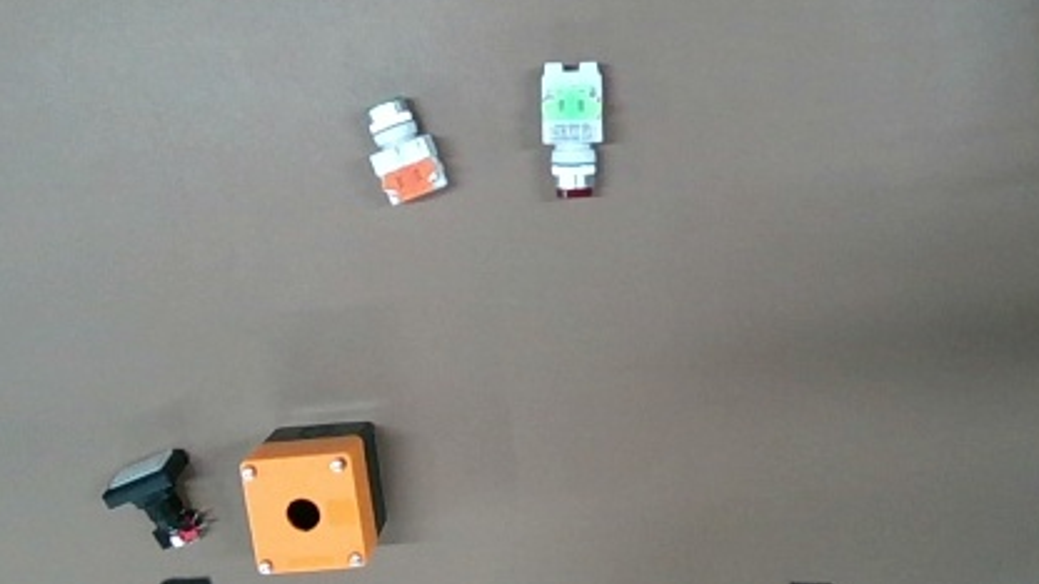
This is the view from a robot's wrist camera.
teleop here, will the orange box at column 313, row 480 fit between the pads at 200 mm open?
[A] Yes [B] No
A

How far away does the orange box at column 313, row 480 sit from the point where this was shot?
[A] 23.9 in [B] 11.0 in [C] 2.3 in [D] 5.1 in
A

